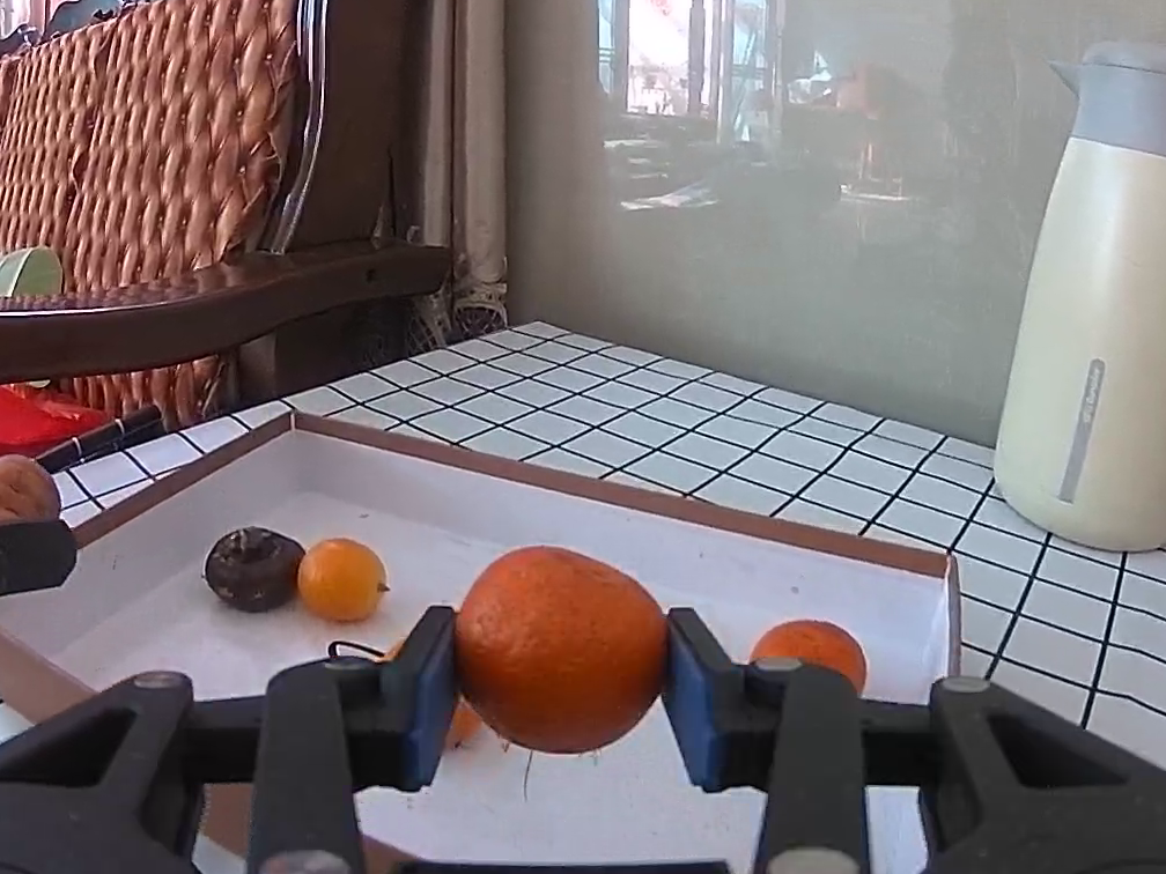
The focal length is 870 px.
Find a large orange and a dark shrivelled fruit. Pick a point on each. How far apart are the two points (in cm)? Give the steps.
Large orange: at (562, 651), depth ≈ 12.2 cm
Dark shrivelled fruit: at (252, 570), depth ≈ 34.1 cm
Offset across the image ≈ 13.1 cm
Depth offset = 34.1 - 12.2 = 21.9 cm
Distance = √(offset across the image² + depth offset²) = √(13.1² + 21.9²) = 25.5 cm
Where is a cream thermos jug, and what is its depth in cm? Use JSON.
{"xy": [1128, 320], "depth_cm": 36.9}
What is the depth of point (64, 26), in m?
1.147
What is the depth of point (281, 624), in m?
0.341
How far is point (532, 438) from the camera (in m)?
0.534
